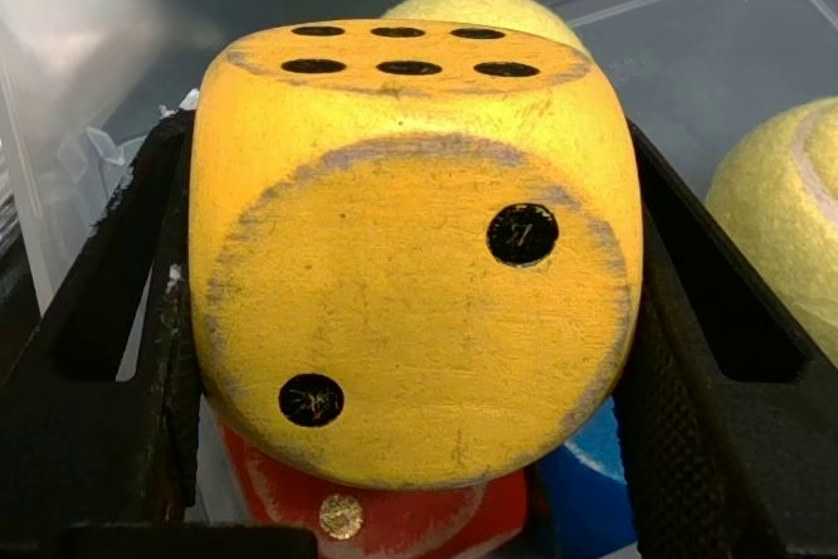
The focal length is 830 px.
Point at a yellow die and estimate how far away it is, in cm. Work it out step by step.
Pixel: (414, 197)
Edges: (190, 254), (641, 254)
Size in pixels = 641 - 190 = 451 px
Real size ≈ 4.9 cm
Distance = focal length × real size / size in pixels = 830 × 4.9 / 451 = 9.0 cm
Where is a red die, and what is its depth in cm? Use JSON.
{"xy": [391, 534], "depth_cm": 13.3}
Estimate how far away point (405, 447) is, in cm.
9.9
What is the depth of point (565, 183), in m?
0.084
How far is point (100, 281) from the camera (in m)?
0.099
